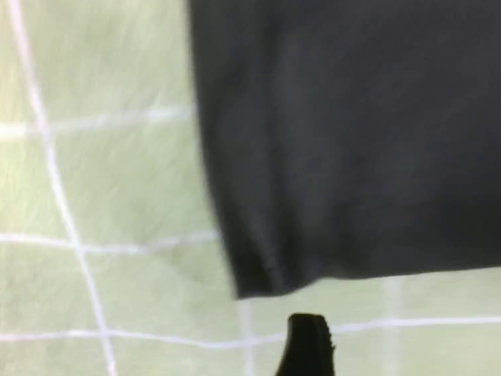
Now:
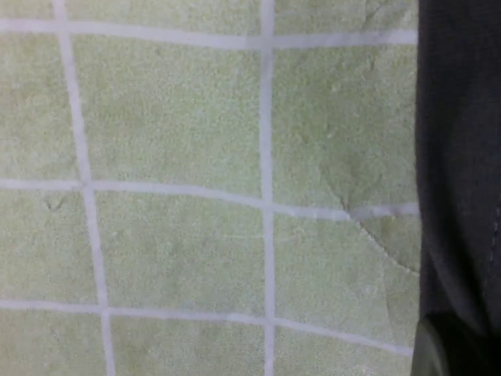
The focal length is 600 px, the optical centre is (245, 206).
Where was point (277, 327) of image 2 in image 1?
[111, 337]
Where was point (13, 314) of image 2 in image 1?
out of view
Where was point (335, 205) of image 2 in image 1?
[130, 242]
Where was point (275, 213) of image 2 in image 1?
[85, 251]
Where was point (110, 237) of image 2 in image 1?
out of view
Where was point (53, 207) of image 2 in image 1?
out of view
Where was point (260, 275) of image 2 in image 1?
[85, 299]
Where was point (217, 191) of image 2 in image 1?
[34, 237]
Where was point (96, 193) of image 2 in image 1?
out of view
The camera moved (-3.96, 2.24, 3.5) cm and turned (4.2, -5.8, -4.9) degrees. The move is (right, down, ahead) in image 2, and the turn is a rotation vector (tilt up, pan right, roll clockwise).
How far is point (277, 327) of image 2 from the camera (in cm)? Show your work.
Match in image 1: (111, 337)
Lens distortion: small
With the camera's turn undone = (111, 337) rotated by (-4.2, 5.8, 4.9) degrees = (159, 372)
Shift in x = 159 - 277 = -118 px
Pixels from centre = 159 - 245 = -86 px
Depth = (focal length * move right - pixels from centre * move ahead) / shift = (600 * (-3.96) - (-86) * 3.5) / (-118) = (-2376 - (-301)) / (-118) = -2075 / (-118) = 17.6 cm
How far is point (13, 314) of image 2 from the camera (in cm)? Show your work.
Match in image 1: out of view, so can't triangulate
Depth ~ 18.1 cm
